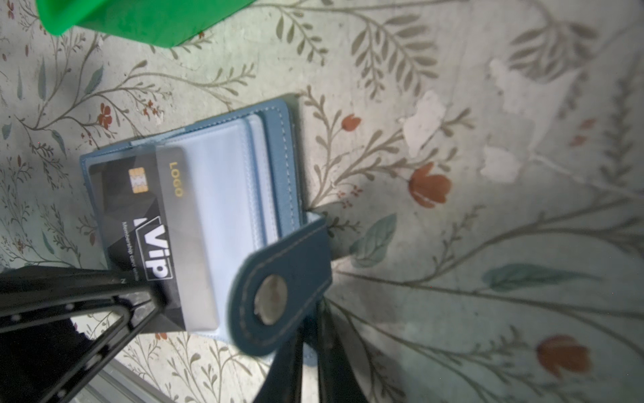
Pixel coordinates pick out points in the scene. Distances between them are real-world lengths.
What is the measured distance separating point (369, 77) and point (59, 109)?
0.228 m

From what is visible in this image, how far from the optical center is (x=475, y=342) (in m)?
0.072

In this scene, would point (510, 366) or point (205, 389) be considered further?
point (205, 389)

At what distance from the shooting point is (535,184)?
0.061 m

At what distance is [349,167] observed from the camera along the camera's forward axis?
82 mm

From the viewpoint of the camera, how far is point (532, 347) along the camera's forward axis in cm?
6.6

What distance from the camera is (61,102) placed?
0.166 meters

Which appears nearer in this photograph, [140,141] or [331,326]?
[331,326]

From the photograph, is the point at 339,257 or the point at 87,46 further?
the point at 87,46

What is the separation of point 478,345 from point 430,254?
30mm

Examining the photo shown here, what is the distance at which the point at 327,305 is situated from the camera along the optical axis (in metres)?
0.093

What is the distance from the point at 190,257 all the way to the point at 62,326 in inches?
3.21

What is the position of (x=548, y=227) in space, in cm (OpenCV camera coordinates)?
(6.5, 0.8, 6.1)

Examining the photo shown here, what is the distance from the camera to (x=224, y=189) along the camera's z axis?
9.6 centimetres

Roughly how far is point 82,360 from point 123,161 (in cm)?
9.0

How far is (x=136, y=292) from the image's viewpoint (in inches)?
4.47

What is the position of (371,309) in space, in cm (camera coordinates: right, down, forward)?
(2.3, 4.0, 8.6)

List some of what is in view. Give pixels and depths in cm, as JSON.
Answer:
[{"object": "black plastic VIP card", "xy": [133, 209], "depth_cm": 12.2}, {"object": "open blue leather-like card holder", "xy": [279, 157], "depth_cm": 8.7}]
